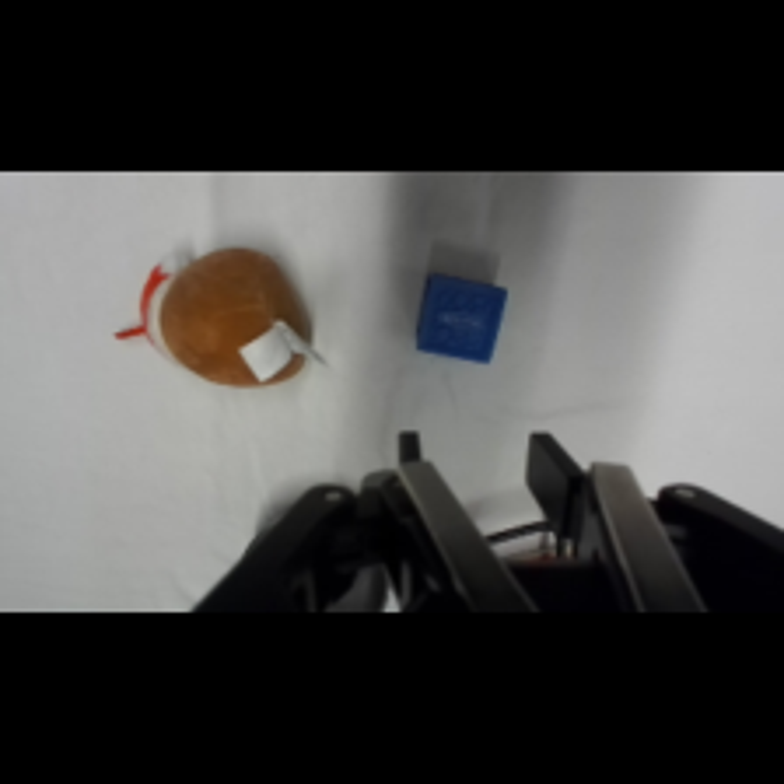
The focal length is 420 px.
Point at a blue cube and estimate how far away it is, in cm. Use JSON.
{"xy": [460, 320], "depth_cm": 30.4}
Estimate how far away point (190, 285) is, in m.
0.285
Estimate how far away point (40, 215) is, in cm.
33.8
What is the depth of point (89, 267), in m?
0.348
